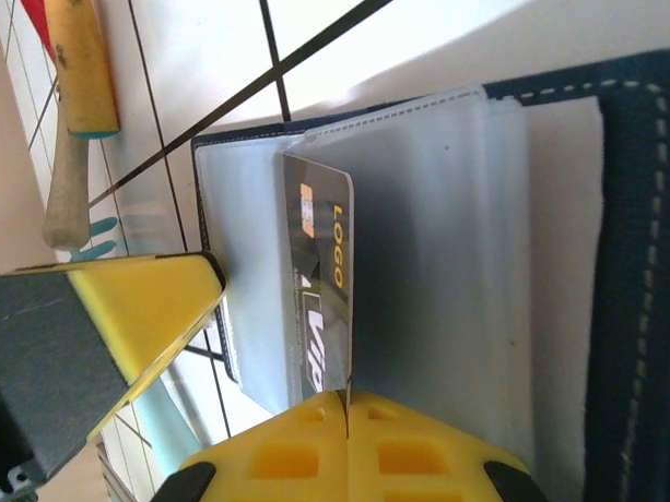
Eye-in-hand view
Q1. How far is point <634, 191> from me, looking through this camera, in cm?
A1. 6.5 centimeters

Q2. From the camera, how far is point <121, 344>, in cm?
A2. 11.8 centimeters

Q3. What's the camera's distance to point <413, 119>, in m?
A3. 0.086 meters

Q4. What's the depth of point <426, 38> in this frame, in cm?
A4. 8.9 centimeters

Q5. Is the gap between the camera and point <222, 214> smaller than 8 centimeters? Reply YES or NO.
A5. NO

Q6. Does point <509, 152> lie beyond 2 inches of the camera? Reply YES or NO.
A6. YES

